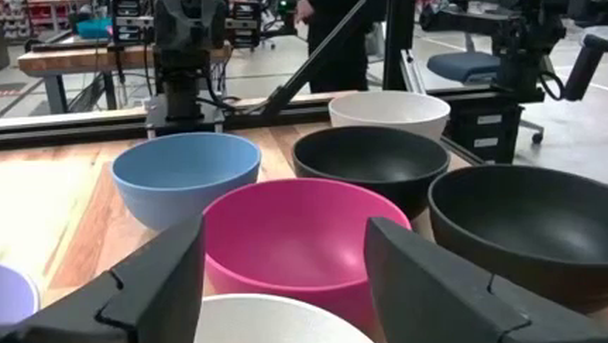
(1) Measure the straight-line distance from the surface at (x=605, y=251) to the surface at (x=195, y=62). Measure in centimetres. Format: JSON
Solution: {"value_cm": 57.1}
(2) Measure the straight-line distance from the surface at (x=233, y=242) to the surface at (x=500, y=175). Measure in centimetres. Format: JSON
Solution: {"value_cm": 24.0}
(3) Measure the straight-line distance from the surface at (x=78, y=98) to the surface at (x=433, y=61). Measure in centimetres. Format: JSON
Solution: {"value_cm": 248.7}
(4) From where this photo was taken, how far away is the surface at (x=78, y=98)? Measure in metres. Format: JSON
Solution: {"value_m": 2.025}
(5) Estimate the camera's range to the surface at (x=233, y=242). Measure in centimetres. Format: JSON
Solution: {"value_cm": 37.4}
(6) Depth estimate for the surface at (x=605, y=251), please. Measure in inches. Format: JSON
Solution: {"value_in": 14.6}
